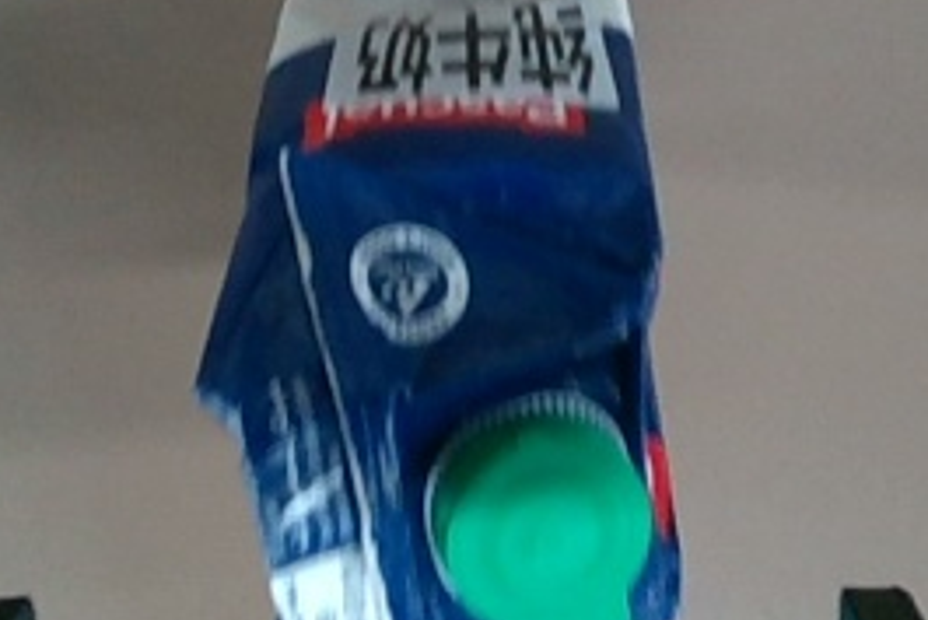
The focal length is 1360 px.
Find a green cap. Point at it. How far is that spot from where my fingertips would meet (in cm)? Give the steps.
Where the fingertips would meet: pixel (440, 614), depth ≈ 16.4 cm
Green cap: pixel (537, 534), depth ≈ 18.5 cm
Ahead = object depth − fingertip depth = 18.5 − 16.4 = 2.1 cm
Right of the fingertips ≈ 1.2 cm
Down from the fingertips ≈ -0.3 cm
Distance = √(ahead² + right² + down²) = √(2.1² + 1.2² + (-0.3)²) = 2.4 cm
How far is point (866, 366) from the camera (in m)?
0.43
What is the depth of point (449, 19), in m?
0.25
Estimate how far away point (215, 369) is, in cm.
18.5
